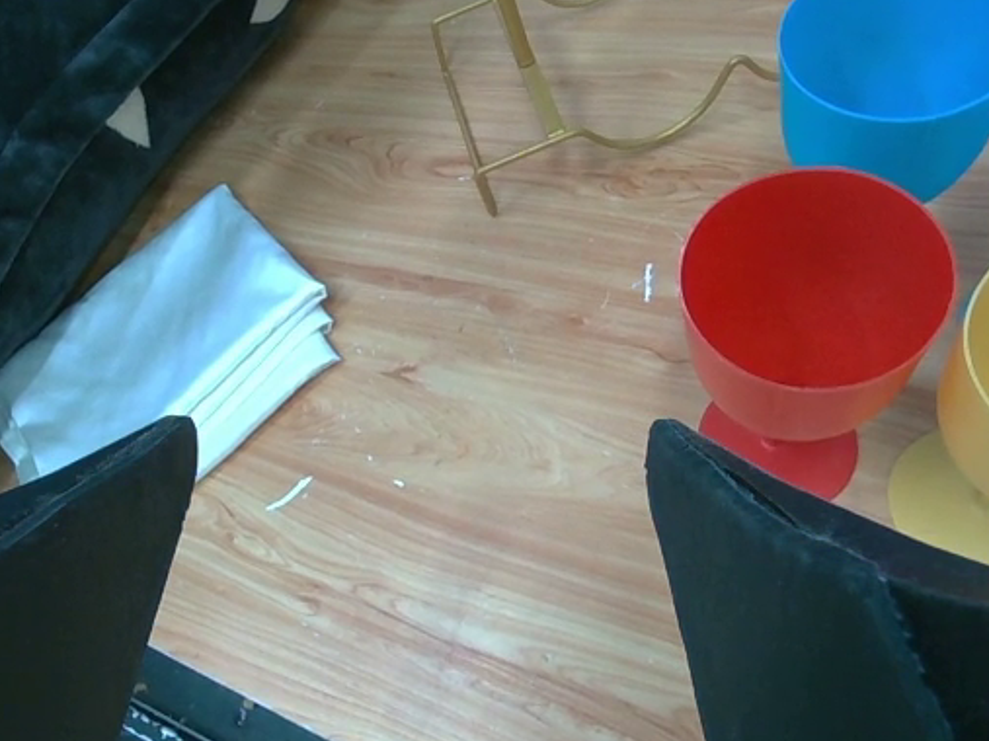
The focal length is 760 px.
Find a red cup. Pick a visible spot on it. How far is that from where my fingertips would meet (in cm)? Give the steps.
Where the fingertips would meet: at (417, 440), depth ≈ 14.9 cm
Red cup: at (818, 297), depth ≈ 30.4 cm
Ahead = object depth − fingertip depth = 30.4 − 14.9 = 15.5 cm
Right of the fingertips ≈ 15.4 cm
Down from the fingertips ≈ -3.7 cm
Straight-line distance = √(ahead² + right² + down²) = √(15.5² + 15.4² + (-3.7)²) = 22.2 cm
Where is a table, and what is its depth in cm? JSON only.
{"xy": [457, 385], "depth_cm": 45.7}
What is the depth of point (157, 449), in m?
0.131
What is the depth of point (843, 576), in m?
0.077
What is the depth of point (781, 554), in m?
0.090
